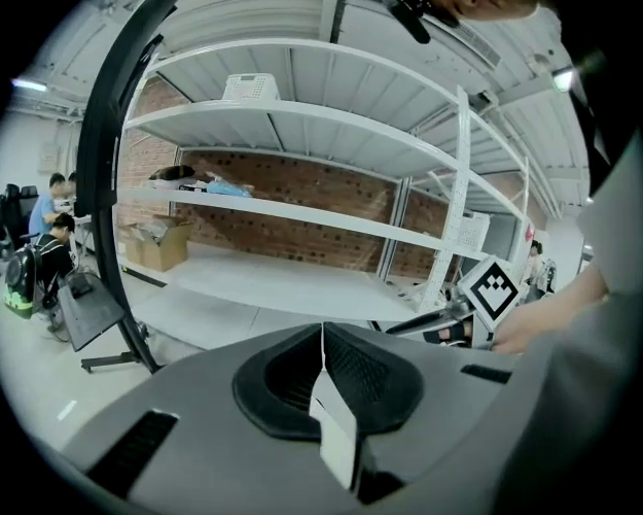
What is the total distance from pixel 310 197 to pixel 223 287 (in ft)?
2.902

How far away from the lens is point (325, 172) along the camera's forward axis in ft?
3.693

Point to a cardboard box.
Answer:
(153, 245)

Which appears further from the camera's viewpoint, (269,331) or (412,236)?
(269,331)

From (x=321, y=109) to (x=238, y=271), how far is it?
3.015ft

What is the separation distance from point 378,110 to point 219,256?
61.42 inches

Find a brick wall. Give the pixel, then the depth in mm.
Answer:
(304, 187), 1147 mm

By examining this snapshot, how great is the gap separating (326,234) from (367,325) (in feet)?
2.861

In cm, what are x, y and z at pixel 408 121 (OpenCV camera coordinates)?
(65.2, -100.5, 82.6)

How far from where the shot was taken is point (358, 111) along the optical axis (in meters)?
0.888

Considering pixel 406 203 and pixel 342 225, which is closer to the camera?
pixel 342 225

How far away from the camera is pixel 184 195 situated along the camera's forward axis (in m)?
0.511

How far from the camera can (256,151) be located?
975 millimetres

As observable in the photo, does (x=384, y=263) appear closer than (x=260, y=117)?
No

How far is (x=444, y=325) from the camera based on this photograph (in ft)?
0.501

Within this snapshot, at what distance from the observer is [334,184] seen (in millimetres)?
1160

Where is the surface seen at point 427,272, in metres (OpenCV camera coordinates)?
(1.125, 0.167, 1.470)

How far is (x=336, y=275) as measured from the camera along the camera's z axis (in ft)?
3.725

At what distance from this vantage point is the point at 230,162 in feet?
3.374
